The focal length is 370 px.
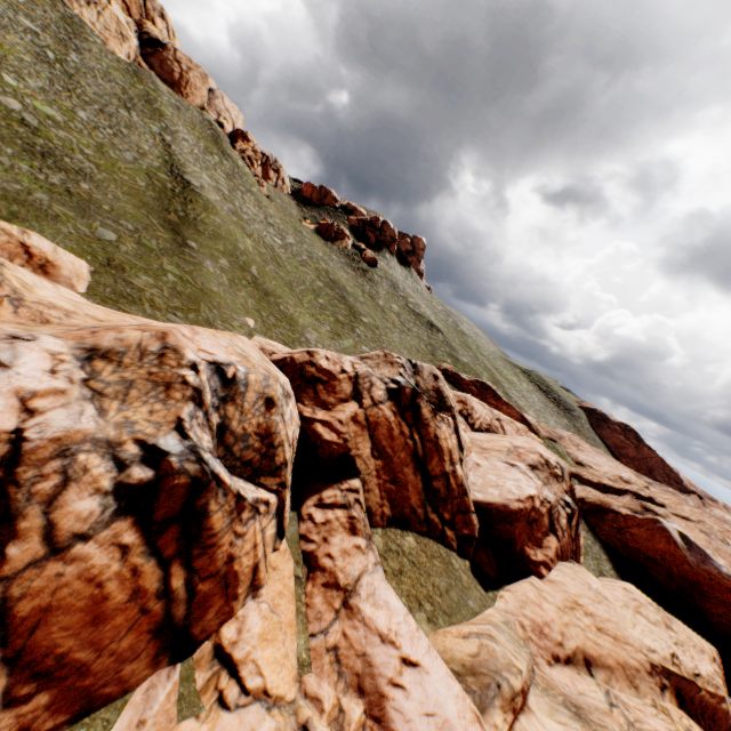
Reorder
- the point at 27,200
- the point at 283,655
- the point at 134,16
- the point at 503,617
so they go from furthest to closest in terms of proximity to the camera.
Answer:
1. the point at 134,16
2. the point at 27,200
3. the point at 503,617
4. the point at 283,655

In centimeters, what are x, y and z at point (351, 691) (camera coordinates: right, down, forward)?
(-49, 1113, 1248)

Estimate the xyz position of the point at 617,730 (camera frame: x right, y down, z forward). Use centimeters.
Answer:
(1142, 1655, 1658)

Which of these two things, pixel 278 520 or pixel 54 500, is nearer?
pixel 54 500

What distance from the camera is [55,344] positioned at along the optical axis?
1014 centimetres

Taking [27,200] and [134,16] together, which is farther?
[134,16]

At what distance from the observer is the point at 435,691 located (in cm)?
1295

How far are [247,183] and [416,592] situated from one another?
52024mm

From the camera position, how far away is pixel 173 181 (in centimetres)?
3428

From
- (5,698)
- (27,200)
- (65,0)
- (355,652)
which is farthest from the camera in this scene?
(65,0)

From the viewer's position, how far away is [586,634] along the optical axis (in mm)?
21234

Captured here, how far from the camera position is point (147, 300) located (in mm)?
21969

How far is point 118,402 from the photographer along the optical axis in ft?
32.9

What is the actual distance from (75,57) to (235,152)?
65.6 feet

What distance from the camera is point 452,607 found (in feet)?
61.7

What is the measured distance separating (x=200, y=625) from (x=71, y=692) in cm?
321

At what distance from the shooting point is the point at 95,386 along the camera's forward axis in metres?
9.96

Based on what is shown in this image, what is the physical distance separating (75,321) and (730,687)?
52462mm

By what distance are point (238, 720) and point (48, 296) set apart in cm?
1685

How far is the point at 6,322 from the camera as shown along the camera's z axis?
1181 centimetres

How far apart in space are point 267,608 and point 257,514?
3.54 m

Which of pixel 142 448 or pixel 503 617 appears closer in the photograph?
pixel 142 448

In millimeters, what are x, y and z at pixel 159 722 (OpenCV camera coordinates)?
(-5398, 9346, 9570)
